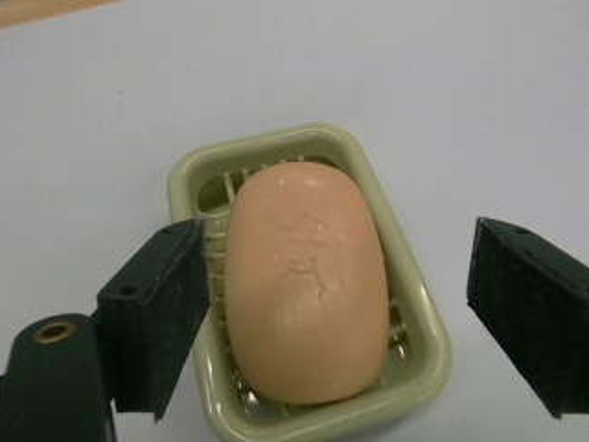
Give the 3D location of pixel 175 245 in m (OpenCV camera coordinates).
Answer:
(-0.026, 0.005, 0.086)

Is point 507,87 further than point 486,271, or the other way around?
point 507,87

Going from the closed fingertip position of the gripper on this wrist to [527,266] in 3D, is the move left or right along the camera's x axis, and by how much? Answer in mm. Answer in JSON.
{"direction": "right", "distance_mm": 37}

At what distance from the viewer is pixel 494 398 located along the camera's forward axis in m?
0.155

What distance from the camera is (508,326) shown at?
8.6 cm

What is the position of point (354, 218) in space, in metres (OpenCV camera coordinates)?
(0.022, -0.001, 0.146)

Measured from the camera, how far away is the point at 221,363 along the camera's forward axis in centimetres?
13.5

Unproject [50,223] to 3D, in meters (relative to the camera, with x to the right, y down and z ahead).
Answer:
(-0.118, 0.001, 0.193)

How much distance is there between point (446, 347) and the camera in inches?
5.29

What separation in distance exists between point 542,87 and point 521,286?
208 millimetres

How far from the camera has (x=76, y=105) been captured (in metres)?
0.229

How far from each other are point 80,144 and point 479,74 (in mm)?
235

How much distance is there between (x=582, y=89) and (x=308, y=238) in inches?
8.36

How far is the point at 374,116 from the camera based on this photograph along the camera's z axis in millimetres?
225

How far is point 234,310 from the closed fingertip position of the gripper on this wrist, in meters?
0.041

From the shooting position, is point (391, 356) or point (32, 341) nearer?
point (32, 341)

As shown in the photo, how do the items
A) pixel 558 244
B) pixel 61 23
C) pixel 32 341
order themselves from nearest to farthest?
pixel 32 341
pixel 558 244
pixel 61 23

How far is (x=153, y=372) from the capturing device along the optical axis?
0.071 meters

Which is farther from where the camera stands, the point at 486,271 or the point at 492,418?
the point at 492,418

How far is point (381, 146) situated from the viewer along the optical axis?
0.706 feet

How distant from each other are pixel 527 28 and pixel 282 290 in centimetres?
25.6

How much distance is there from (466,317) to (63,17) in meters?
0.306

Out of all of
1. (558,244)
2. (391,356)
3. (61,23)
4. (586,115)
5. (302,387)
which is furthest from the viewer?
(61,23)

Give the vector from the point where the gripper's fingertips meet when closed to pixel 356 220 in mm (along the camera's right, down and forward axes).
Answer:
(12, -8, 32)

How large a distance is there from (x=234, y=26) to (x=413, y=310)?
0.217 meters

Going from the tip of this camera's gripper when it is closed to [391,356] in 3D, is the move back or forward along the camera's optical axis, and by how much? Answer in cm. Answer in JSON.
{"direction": "forward", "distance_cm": 3.3}

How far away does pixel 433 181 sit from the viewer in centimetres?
20.4
